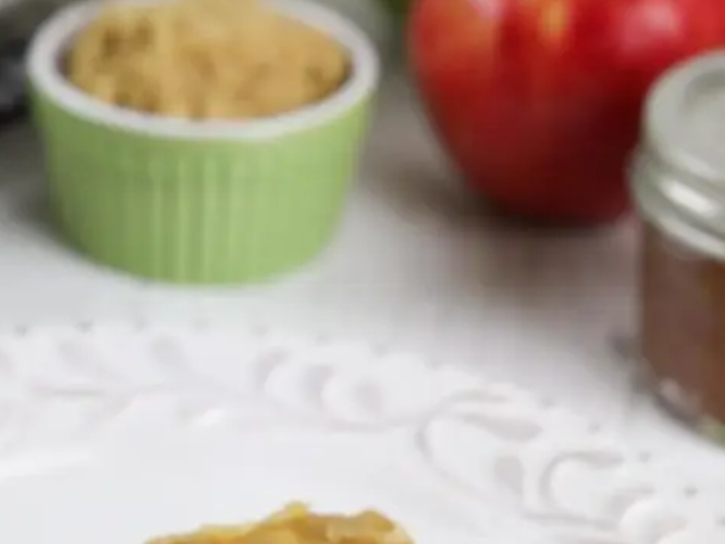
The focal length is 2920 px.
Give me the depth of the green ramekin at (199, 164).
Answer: 80.0 centimetres, roughly.
